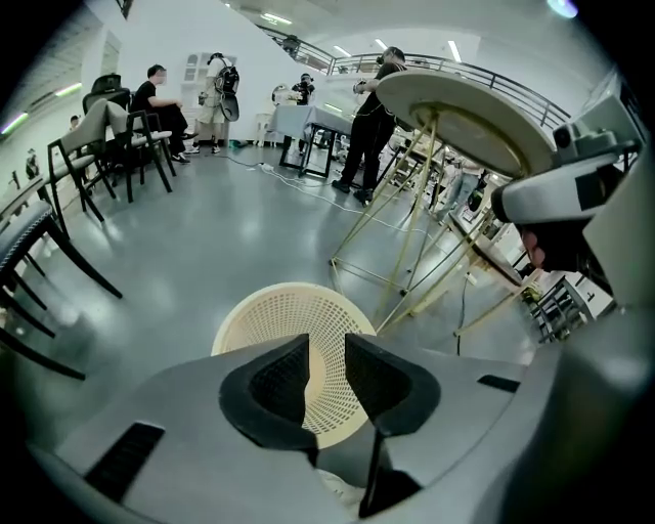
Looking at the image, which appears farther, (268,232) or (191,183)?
(191,183)

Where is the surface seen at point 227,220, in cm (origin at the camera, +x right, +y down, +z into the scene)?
(-62.5, -22.0, 85.8)

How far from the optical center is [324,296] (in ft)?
1.026

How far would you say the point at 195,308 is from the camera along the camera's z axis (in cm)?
45.8

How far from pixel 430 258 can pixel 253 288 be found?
4.505 ft

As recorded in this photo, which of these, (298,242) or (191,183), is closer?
(298,242)

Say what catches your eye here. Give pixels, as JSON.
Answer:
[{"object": "trash can", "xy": [276, 311]}]

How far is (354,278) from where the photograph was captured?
0.785 m

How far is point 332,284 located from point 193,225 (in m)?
0.875

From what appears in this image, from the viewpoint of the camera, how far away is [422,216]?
2257 mm

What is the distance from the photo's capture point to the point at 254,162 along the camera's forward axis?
1928 millimetres

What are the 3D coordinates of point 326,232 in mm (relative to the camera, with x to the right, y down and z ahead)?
(-8, -155, 1030)

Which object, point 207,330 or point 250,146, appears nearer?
point 207,330

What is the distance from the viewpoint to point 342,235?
41.33 inches

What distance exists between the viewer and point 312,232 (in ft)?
3.234

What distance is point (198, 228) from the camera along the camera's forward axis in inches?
29.19

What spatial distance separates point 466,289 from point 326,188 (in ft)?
5.655

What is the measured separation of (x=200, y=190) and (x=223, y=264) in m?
0.937
